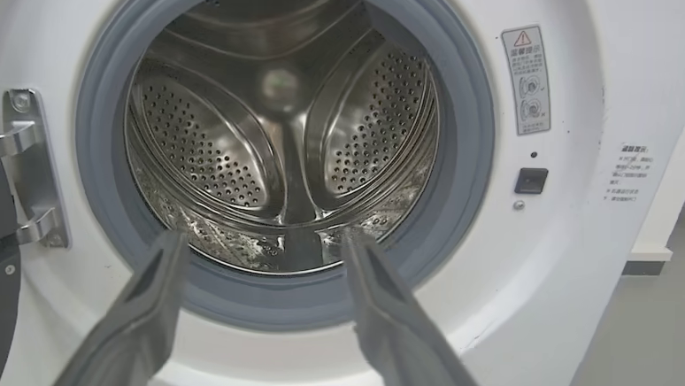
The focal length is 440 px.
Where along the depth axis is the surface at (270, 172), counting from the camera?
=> Close to 82.1 cm.
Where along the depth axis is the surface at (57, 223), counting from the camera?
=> Close to 34.8 cm.
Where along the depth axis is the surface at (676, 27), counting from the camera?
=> Close to 33.1 cm.
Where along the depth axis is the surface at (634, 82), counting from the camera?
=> Close to 34.4 cm.
